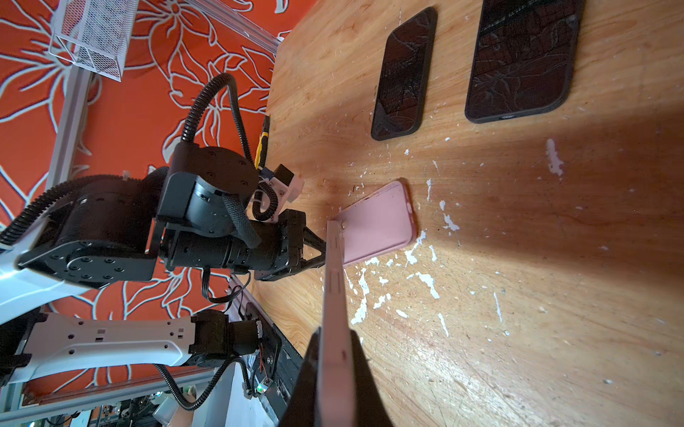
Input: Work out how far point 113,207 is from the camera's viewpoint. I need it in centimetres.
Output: 20.3 cm
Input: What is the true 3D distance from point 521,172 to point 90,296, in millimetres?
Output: 894 mm
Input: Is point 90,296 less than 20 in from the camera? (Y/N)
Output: N
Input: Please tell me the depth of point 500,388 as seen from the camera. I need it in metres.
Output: 0.183 m
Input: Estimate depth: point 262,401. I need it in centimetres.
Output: 46.8 cm
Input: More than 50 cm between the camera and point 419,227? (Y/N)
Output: N
